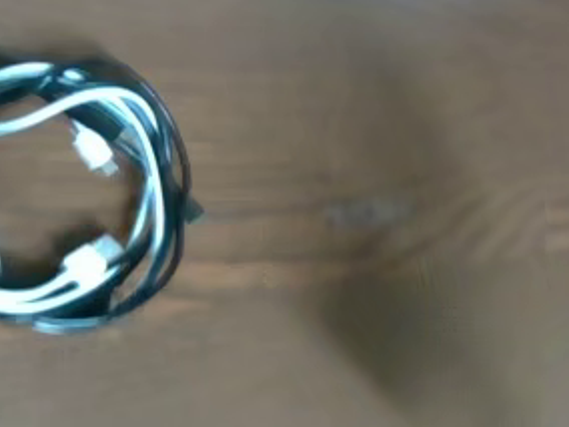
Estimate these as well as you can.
What is the distance between the camera and the point at (527, 275)?
Answer: 58.4 cm.
How far is the point at (1, 321) from where the picture was taken?
Answer: 26.2 cm.
Depth of the point at (155, 405) from the viewer?
Answer: 30.9 cm.
Which is closer to the camera if you compare the point at (109, 385) and the point at (455, 189)?
Answer: The point at (109, 385).
Find the depth of the point at (157, 225).
Answer: 30.7 cm.
